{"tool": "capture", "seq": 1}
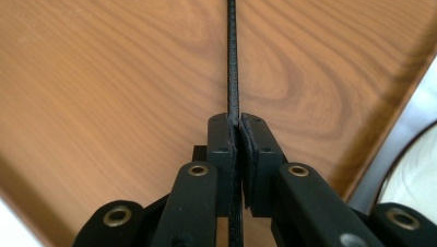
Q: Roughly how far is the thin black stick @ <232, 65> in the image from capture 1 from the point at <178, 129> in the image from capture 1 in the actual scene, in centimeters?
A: 4.4
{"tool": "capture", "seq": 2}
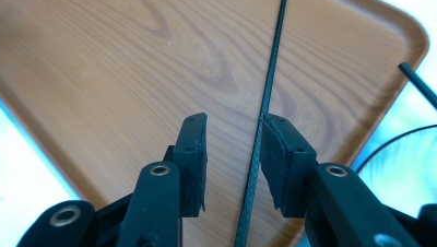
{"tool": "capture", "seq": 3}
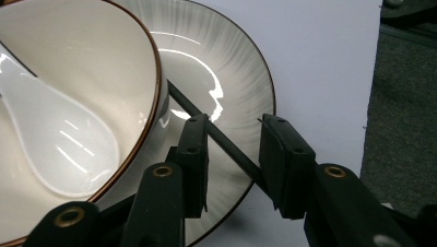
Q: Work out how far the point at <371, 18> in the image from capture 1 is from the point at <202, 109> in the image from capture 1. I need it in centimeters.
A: 12.2
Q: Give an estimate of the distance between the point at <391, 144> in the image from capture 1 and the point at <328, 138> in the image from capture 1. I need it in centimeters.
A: 3.5
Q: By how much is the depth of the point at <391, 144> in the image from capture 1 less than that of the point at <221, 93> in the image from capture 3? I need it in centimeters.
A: 3.7
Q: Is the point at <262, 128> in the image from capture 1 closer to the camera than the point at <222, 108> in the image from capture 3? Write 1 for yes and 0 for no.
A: 1
